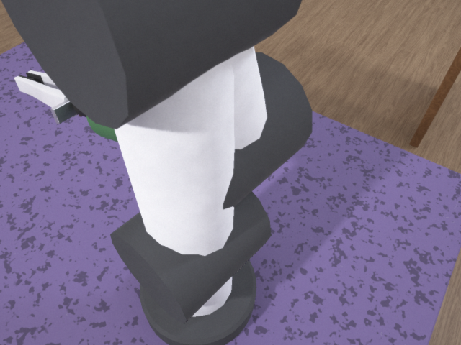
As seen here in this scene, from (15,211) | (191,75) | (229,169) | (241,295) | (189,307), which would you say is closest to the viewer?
(191,75)

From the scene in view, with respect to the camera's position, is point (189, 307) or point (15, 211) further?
point (15, 211)

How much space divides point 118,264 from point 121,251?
0.148 metres

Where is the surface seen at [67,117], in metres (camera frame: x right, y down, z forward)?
(-0.164, -0.055, 0.388)

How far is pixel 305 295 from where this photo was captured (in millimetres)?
459

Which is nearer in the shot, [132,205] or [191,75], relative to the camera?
[191,75]

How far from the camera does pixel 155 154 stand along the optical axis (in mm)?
215

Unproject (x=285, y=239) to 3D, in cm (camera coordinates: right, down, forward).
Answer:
(7.2, 8.8, 50.7)

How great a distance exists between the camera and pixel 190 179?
23.3cm

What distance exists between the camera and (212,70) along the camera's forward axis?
185 millimetres

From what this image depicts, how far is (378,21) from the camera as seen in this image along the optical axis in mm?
2091

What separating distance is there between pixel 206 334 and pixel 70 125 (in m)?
0.420

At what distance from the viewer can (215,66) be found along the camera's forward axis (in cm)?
18.4

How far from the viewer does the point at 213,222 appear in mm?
281

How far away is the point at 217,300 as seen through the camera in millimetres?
393

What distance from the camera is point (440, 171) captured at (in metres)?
0.585

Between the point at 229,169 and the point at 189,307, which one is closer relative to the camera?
the point at 229,169

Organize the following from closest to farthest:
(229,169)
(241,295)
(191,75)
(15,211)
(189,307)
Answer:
(191,75)
(229,169)
(189,307)
(241,295)
(15,211)

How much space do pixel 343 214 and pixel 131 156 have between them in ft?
1.244

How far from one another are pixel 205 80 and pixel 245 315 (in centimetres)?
29.9

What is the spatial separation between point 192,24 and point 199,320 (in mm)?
336

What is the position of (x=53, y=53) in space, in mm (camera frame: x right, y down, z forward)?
(-78, -53, 171)

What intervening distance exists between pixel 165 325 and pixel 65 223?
21.3 centimetres
